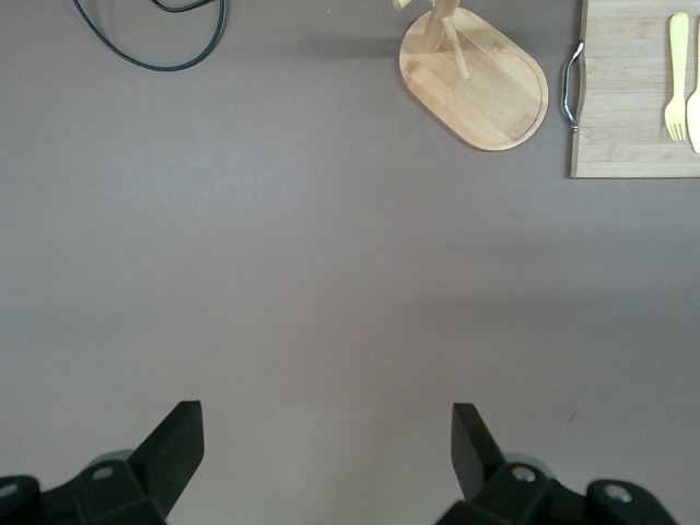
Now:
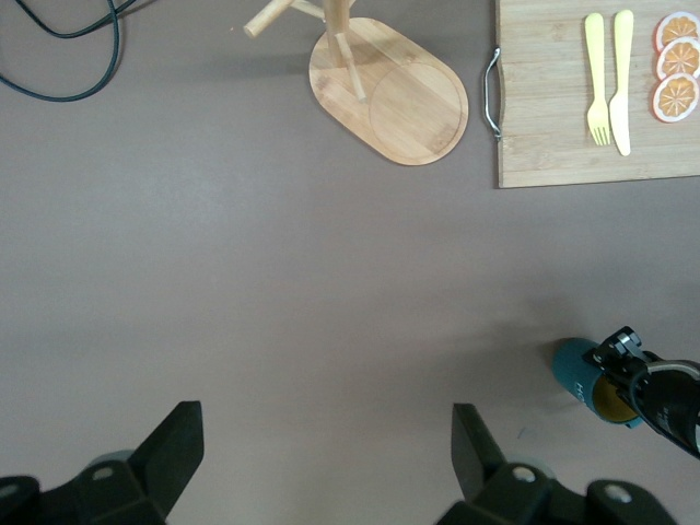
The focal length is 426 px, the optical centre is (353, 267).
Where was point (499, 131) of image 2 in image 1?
[576, 123]
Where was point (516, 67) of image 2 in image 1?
[599, 61]
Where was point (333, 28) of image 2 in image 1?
[442, 12]
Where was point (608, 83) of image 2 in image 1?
[688, 81]
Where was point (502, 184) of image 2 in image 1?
[575, 174]
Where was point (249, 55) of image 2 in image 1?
[343, 36]
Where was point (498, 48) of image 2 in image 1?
[582, 43]
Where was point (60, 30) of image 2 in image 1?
[169, 4]
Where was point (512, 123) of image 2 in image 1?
[590, 115]
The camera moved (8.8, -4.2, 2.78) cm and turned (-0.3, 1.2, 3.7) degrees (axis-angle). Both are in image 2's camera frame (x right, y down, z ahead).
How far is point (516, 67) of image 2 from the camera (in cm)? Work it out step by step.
Same point in image 1: (599, 61)
Lens distortion: small
Without the rotation = (599, 61) rotated by (0.3, -1.2, -3.7) degrees = (574, 46)
Disparity in x = 574 - 516 = 58 px
Pixels from centre = 574 - 353 = 221 px
Depth = (focal length * move right - pixels from centre * move ahead) / disparity = (426 * 8.8 - 221 * 2.78) / 58 = (3748.8 - 614.38) / 58 = 3134.42 / 58 = 54.0 cm
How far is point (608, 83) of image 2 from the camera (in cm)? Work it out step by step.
Same point in image 1: (688, 81)
Lens distortion: small
Without the rotation = (688, 81) rotated by (0.3, -1.2, -3.7) degrees = (662, 61)
Disparity in x = 662 - 608 = 54 px
Pixels from centre = 662 - 353 = 309 px
Depth = (focal length * move right - pixels from centre * move ahead) / disparity = (426 * 8.8 - 309 * 2.78) / 54 = (3748.8 - 859.02) / 54 = 2889.78 / 54 = 53.5 cm
